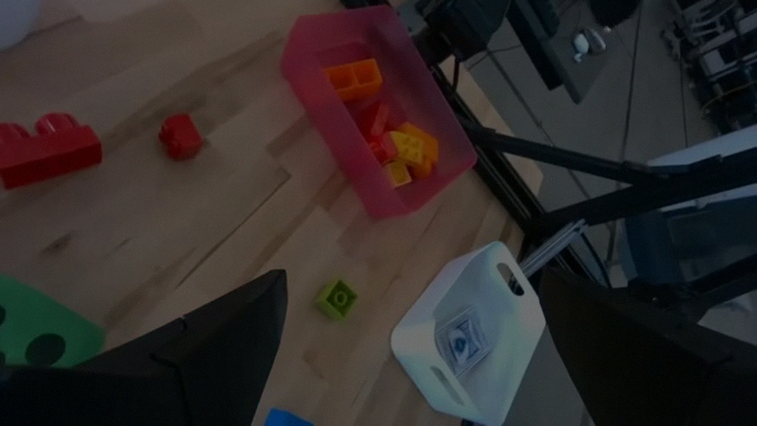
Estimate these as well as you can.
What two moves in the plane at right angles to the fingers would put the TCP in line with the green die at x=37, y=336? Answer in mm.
The offset is 201 mm left and 79 mm down.

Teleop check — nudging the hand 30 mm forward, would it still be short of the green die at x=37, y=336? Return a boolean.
true

